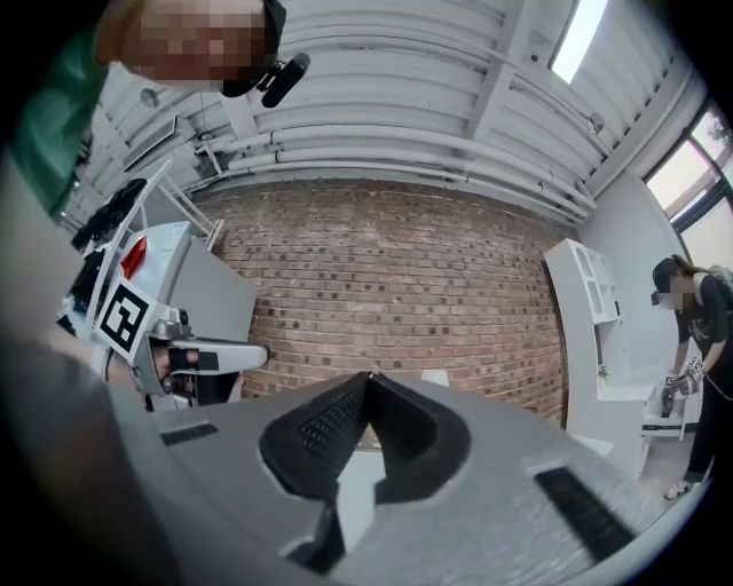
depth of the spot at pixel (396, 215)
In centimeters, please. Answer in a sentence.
Along the camera's viewing axis, the spot at pixel (396, 215) is 118.1 cm out.

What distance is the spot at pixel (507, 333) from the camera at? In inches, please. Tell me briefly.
The depth of the spot at pixel (507, 333) is 35.4 in.

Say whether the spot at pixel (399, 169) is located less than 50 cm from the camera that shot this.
no

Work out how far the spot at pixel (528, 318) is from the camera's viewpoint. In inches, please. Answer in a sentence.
The spot at pixel (528, 318) appears at a camera distance of 36.7 in.

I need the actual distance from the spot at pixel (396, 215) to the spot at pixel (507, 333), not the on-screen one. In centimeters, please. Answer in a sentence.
A straight line from the spot at pixel (396, 215) to the spot at pixel (507, 333) would be 109.0 cm long.

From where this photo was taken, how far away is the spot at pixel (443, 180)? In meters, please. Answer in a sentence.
The spot at pixel (443, 180) is at a depth of 1.331 m.

